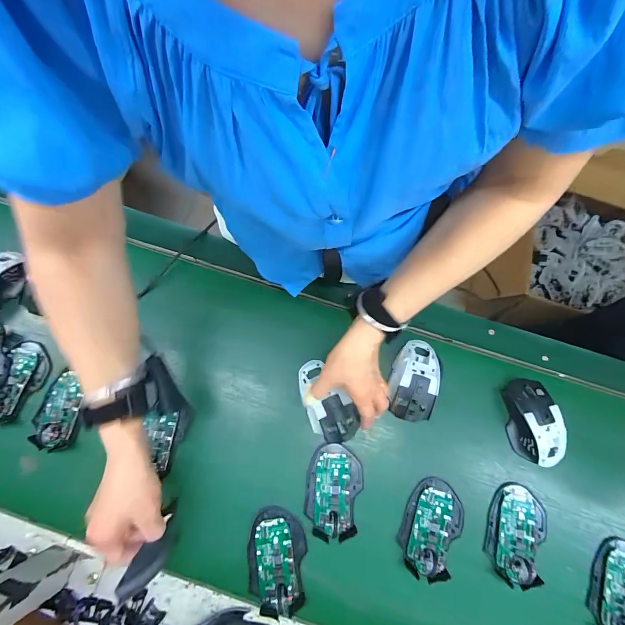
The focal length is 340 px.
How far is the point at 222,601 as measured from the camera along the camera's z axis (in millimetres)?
419

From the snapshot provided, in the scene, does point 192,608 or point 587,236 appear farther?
point 587,236

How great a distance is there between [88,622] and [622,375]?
77.6cm

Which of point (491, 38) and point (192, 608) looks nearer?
point (491, 38)

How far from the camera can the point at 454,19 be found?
0.489 feet

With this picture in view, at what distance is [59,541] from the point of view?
0.434 meters

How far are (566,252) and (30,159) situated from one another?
1.329m

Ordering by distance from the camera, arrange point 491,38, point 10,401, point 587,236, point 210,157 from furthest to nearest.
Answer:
point 587,236, point 10,401, point 210,157, point 491,38

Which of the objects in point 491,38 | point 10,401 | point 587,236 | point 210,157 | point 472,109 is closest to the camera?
point 491,38

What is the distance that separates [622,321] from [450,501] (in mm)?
606

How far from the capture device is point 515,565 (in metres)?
0.428

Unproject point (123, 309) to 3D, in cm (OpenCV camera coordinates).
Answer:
(-18.6, -0.3, 33.4)

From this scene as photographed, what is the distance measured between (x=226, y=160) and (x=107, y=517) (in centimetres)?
34.2

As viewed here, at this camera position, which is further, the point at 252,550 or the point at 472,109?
the point at 252,550

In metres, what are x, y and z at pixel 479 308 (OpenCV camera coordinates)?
(0.472, -0.012, 0.961)

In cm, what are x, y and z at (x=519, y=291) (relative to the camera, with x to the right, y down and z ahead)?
(55.2, -5.5, 91.0)

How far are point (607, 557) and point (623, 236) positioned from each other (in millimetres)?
1024

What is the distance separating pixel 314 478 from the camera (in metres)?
0.457

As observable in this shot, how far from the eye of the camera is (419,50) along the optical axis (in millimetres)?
160

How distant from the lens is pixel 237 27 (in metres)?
0.156

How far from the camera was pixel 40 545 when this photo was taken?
1.416ft

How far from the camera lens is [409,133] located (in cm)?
19.5

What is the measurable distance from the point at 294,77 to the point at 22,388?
0.551m
